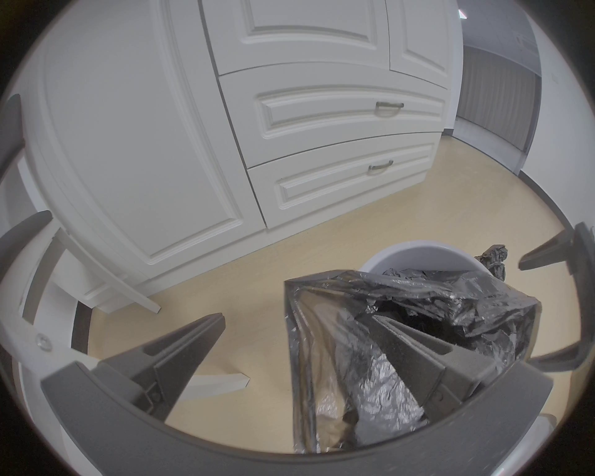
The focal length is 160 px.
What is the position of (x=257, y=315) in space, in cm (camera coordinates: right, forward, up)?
(-9.7, 37.4, -19.4)

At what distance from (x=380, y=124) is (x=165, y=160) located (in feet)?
1.67

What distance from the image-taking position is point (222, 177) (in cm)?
30.0

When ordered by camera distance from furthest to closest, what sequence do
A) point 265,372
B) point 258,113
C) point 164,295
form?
point 164,295
point 265,372
point 258,113

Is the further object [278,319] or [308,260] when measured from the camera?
[308,260]

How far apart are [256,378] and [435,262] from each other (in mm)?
401

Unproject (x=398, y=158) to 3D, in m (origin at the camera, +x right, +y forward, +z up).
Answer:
(0.352, 0.464, 0.278)

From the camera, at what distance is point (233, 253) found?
471 millimetres

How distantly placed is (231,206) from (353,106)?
1.213 ft

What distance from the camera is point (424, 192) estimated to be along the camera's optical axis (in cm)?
59.8

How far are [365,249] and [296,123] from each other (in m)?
0.38

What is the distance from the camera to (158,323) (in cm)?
36.8

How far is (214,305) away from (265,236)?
249 mm

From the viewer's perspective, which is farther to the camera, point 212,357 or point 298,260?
point 298,260

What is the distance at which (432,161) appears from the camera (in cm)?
56.4

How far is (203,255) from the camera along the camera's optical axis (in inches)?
16.59

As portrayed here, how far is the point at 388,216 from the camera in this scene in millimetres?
532

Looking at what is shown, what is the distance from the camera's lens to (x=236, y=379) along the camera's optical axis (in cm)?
23.5

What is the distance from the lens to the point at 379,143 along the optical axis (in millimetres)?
393

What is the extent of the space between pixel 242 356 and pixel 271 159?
44.7cm

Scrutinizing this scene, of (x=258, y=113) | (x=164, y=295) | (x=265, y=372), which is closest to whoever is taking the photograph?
(x=258, y=113)

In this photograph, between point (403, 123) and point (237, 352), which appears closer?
point (237, 352)

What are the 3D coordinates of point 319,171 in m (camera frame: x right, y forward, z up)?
(0.057, 0.389, 0.172)
